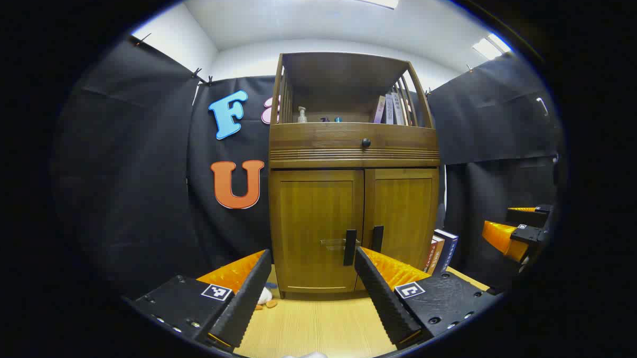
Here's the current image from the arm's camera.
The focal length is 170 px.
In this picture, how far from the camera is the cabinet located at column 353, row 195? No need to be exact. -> 459mm
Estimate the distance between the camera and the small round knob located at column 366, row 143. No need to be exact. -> 440mm
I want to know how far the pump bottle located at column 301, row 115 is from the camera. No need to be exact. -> 748mm
